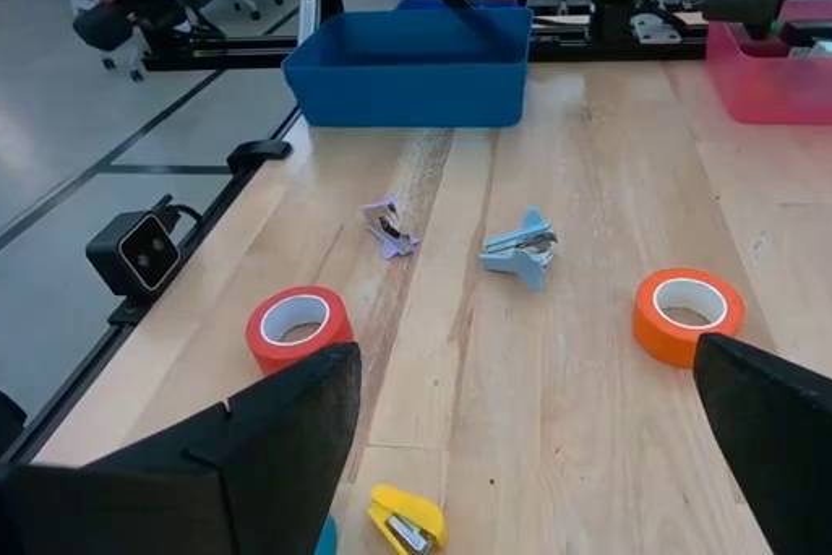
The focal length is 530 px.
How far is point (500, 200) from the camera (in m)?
0.446
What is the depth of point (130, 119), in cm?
261.9
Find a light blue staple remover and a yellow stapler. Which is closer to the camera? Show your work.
Light blue staple remover: pixel (516, 253), depth ~ 35.6 cm
Yellow stapler: pixel (407, 520), depth ~ 23.7 cm
Compare the depths: 23.7 < 35.6
Closer to the camera: yellow stapler
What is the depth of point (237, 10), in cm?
360.7
